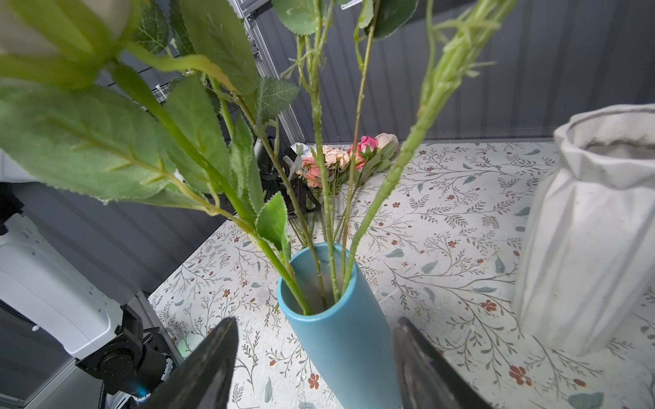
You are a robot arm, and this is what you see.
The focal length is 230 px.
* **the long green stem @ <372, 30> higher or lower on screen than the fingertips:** higher
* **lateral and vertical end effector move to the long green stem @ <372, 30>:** 2 inches right, 4 inches up
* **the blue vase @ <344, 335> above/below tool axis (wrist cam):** 3 inches down
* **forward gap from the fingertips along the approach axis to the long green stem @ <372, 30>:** 5 inches
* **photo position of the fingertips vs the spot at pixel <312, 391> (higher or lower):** higher
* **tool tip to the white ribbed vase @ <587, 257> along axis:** 3 inches
